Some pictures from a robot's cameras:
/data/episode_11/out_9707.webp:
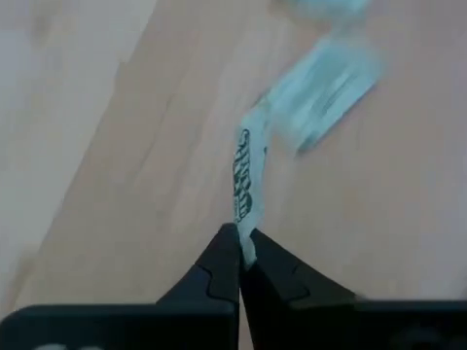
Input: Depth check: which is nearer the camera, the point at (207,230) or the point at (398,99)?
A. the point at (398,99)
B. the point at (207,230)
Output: B.
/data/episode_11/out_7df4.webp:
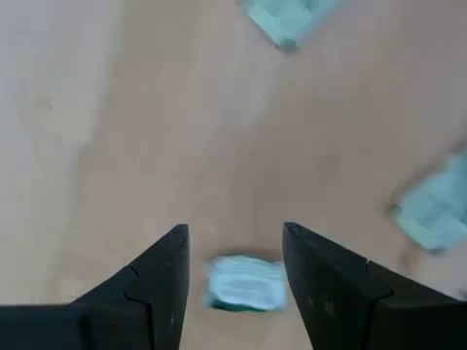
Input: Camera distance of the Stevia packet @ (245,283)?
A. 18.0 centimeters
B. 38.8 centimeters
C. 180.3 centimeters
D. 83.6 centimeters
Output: A.
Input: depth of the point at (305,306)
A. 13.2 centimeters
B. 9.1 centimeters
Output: B.
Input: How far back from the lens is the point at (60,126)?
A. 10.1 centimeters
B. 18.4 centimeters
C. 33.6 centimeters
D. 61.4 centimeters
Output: B.
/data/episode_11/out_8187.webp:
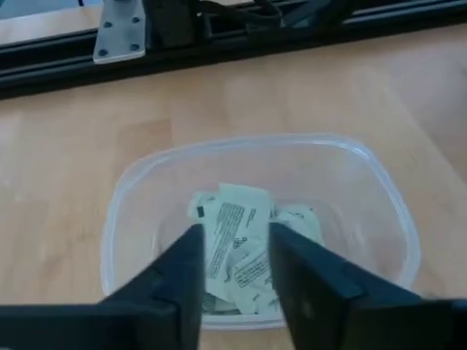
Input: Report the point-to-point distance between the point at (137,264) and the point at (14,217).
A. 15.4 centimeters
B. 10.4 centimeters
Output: B.
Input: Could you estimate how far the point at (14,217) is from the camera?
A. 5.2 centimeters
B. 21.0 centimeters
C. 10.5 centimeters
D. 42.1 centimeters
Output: B.
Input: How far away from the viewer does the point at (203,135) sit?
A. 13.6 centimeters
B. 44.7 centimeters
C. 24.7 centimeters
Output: C.
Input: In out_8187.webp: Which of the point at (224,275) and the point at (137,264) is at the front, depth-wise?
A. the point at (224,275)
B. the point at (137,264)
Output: A.
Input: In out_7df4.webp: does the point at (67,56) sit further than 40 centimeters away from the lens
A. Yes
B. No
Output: B.
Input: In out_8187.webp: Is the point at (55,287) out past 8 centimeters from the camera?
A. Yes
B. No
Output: A.
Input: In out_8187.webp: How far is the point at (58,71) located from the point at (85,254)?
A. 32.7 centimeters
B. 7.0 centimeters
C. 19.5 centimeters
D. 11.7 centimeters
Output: C.
